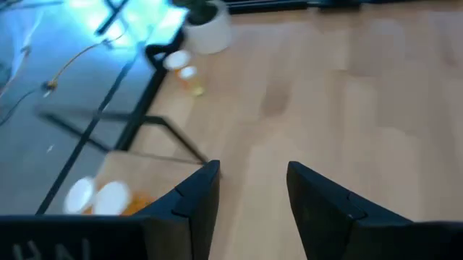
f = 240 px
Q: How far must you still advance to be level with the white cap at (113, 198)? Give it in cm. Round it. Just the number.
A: 14
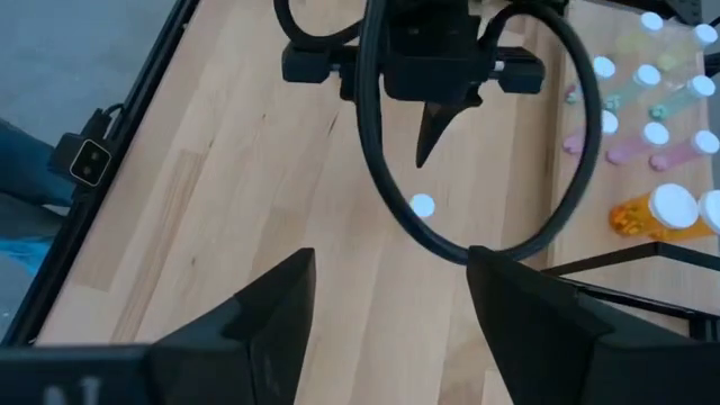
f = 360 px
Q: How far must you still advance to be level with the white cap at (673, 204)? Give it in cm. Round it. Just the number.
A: 24
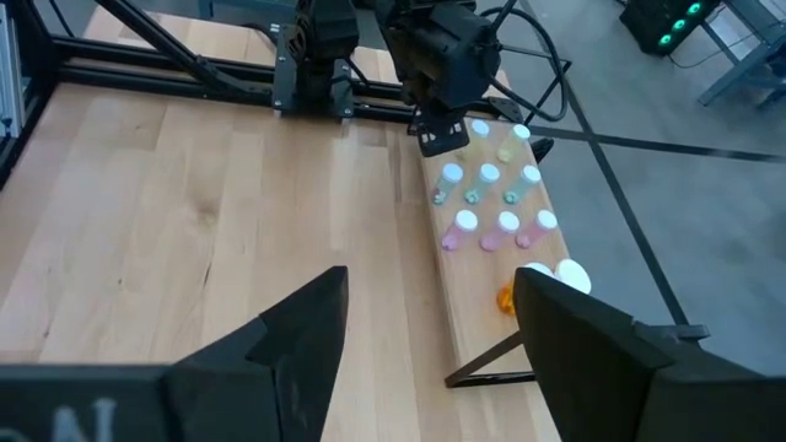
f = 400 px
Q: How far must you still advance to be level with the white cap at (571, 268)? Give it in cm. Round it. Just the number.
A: 31
